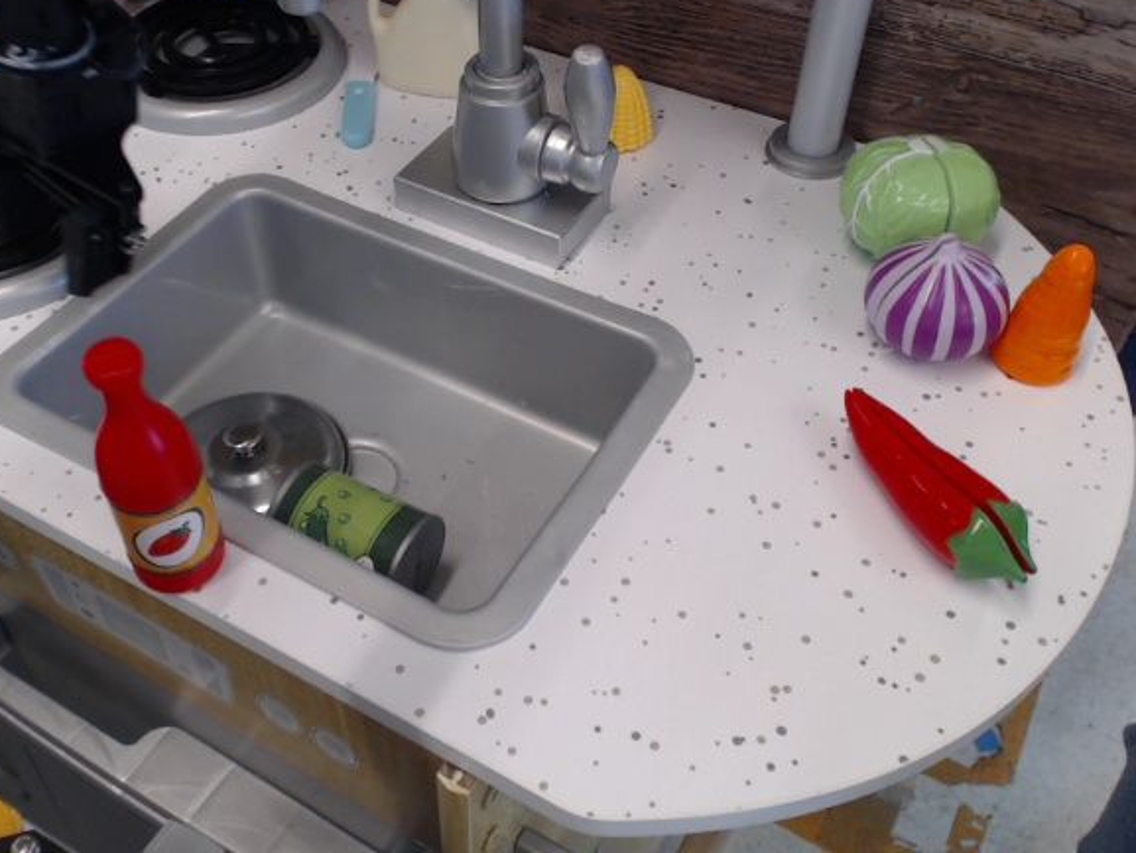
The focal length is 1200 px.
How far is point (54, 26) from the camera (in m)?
0.421
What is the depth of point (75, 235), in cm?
47.6
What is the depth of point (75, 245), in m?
0.481
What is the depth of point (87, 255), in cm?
48.0
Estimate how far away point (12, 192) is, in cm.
52.0
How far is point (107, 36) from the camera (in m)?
0.447
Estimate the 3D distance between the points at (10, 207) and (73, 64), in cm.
11.6
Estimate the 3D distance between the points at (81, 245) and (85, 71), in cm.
6.9
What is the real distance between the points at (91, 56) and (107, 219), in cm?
6.3
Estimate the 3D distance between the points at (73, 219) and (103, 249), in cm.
1.8
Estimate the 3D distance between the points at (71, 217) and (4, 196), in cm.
6.9
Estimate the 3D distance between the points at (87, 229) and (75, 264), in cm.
3.0
